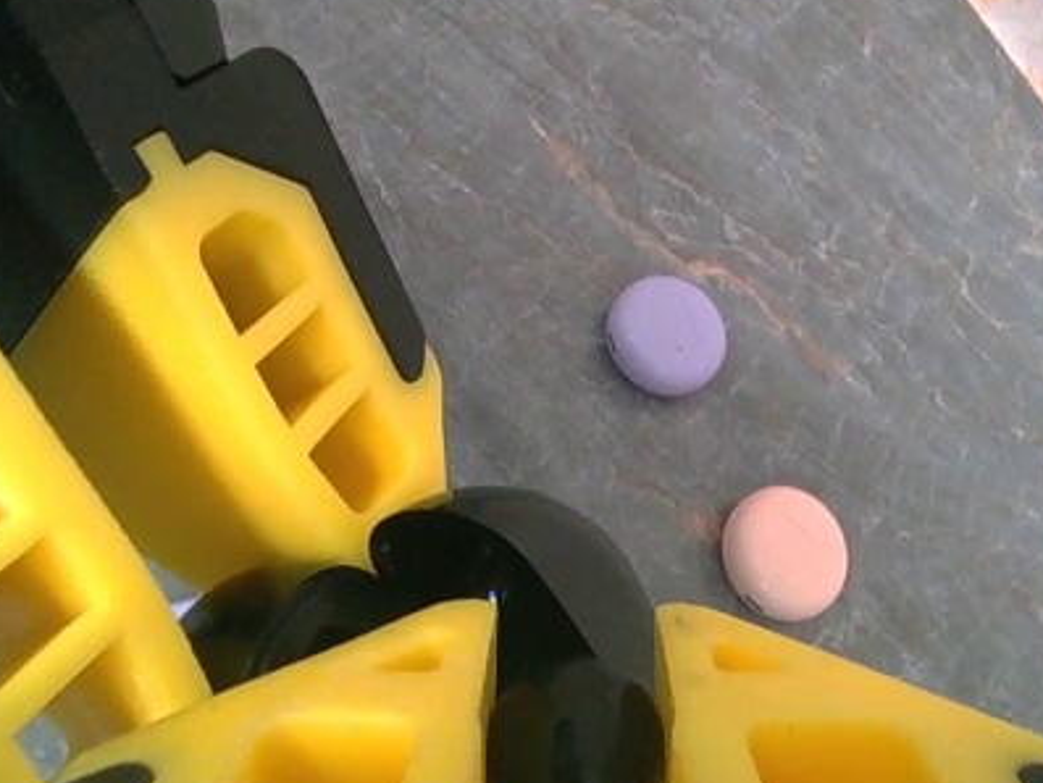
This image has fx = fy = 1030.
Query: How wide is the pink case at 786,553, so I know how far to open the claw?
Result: The true width of the pink case at 786,553 is 49 millimeters.
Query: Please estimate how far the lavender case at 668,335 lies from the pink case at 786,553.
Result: In the real scene, the lavender case at 668,335 and the pink case at 786,553 are separated by 93 millimeters, point to point.
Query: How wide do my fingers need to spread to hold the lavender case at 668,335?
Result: Width-wise, the lavender case at 668,335 comes in at 49 millimeters.
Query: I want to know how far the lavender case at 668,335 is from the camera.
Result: In this image, the depth of the lavender case at 668,335 is roughly 403 millimeters.
